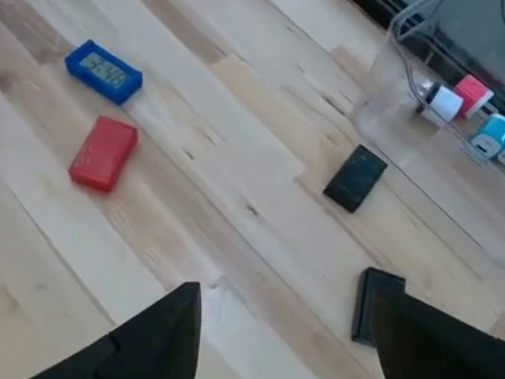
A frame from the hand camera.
I'm curious how wide the red charger block at column 110, row 142 is. I need it in centimetres. A rough figure will do. 4cm
How much distance separates the camera from the red charger block at column 110, row 142? I need it in centimetres. A rough figure will do. 35cm
